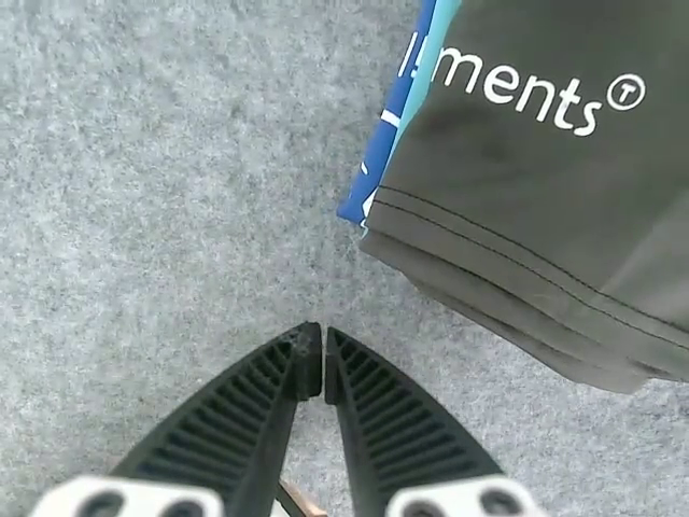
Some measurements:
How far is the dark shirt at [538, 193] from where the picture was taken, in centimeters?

Roughly 18.3 centimeters.

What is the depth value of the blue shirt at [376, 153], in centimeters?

I'd say 22.2 centimeters.

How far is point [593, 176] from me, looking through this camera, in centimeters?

18.0 centimeters.

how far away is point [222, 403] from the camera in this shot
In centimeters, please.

Point [222, 403] sits about 9.9 centimeters away.

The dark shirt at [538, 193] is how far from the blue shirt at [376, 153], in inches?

About 2.9 inches apart.

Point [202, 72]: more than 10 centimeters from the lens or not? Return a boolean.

true

